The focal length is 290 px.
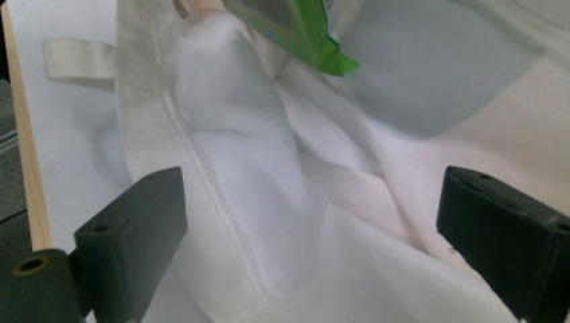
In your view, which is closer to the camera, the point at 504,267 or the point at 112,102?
the point at 504,267

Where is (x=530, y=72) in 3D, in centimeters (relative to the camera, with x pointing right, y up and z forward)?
(10.6, 3.8, 12.5)

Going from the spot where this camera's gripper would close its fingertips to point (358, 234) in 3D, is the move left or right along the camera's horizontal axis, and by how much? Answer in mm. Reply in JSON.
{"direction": "right", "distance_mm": 30}

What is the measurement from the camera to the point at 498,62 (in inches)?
5.25

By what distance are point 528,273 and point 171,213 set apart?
0.294 ft

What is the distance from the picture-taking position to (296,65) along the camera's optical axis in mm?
243

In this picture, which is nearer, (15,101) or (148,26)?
(148,26)

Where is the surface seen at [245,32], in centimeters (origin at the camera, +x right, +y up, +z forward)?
(-2.9, 9.5, 21.7)

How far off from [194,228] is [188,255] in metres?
0.012

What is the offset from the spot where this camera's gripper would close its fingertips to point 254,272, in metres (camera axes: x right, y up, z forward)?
(-0.022, -0.041, 0.012)

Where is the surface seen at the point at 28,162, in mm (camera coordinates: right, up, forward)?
(-217, -1, 246)

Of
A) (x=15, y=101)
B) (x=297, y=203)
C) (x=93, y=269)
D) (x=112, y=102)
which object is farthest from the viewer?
(x=15, y=101)

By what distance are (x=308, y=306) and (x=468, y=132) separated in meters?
0.116

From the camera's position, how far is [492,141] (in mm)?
142

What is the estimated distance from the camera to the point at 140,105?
0.178 metres

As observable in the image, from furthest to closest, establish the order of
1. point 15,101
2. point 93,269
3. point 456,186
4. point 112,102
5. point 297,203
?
1. point 15,101
2. point 112,102
3. point 297,203
4. point 456,186
5. point 93,269

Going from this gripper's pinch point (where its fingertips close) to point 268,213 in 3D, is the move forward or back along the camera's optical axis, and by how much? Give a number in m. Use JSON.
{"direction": "forward", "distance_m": 0.022}

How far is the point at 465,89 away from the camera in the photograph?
0.146 metres

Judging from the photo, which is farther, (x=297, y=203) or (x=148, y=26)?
(x=148, y=26)

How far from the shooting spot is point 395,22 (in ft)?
0.550

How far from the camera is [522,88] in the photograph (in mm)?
129

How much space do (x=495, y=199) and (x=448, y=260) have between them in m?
0.083

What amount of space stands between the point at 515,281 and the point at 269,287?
0.281 ft

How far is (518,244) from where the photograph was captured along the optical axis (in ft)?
0.223

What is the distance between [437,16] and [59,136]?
297 millimetres

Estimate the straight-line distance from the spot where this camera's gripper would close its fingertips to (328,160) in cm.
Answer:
9.2

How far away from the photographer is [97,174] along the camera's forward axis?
22.5cm
